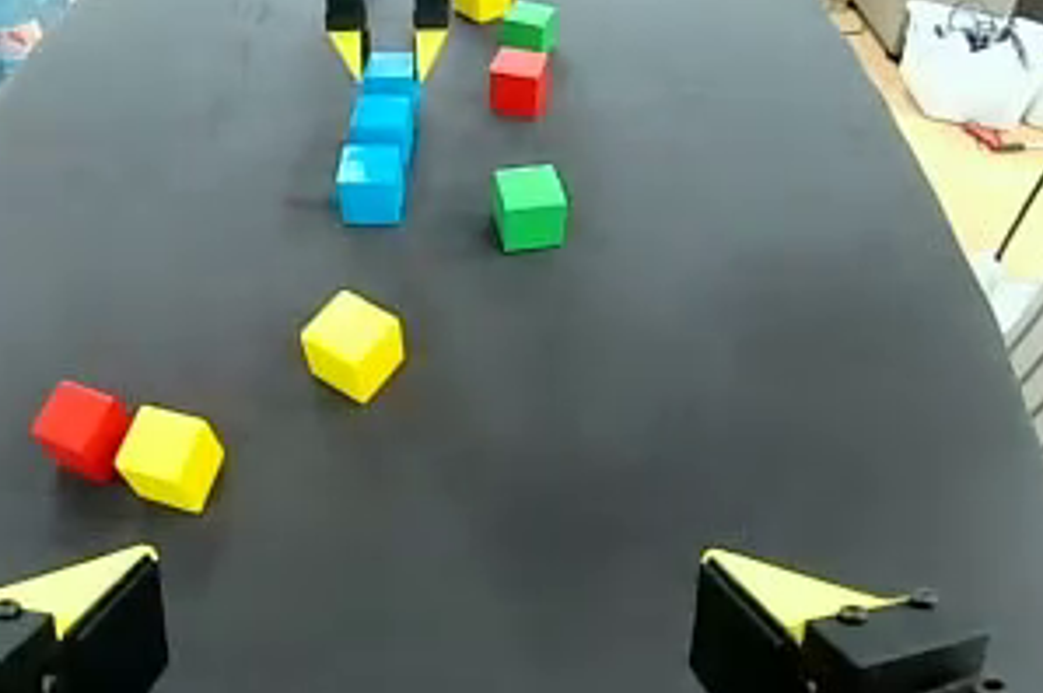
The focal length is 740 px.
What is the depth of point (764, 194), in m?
0.389
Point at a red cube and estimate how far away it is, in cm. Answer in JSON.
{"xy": [78, 425], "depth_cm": 28.3}
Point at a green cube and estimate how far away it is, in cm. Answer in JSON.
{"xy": [526, 190], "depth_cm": 35.9}
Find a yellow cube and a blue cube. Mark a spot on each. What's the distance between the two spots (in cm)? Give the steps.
Yellow cube: at (358, 348), depth: about 30.4 cm
Blue cube: at (372, 180), depth: about 37.0 cm
Gap in the image plane: about 8.0 cm
Depth gap = 37.0 - 30.4 = 6.6 cm
Total distance = sqrt(gap in the image plane^2 + depth gap^2) = sqrt(8.0^2 + 6.6^2) = 10.4 cm
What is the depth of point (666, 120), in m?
0.436
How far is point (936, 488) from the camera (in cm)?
26.4
